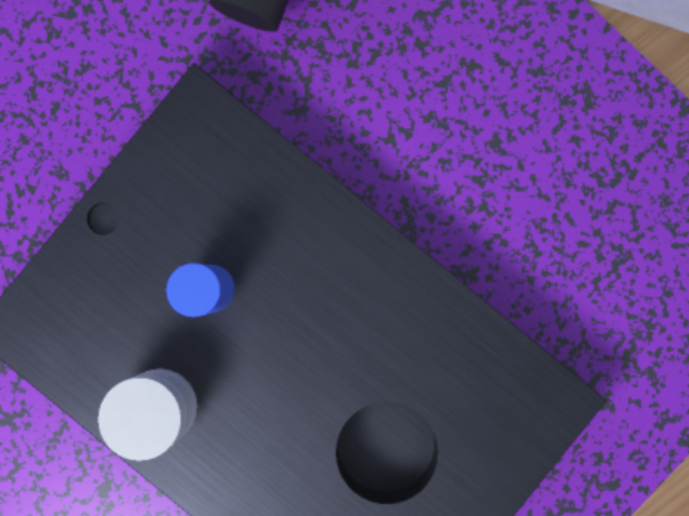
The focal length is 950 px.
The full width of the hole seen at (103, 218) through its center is 1.3 cm.
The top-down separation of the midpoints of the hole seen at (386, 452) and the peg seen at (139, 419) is 9.5 cm.
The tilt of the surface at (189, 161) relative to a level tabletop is 0 degrees.
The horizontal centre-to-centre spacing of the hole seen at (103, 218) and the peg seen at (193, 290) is 5.3 cm.
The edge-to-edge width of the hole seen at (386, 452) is 4.2 cm.
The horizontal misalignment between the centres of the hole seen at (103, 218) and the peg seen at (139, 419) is 8.0 cm.
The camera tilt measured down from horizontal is 88 degrees.
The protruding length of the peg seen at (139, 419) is 3.5 cm.
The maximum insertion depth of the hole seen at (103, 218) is 0.4 cm.
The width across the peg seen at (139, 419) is 3.1 cm.
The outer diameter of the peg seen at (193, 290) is 2.0 cm.
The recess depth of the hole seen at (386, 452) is 2.3 cm.
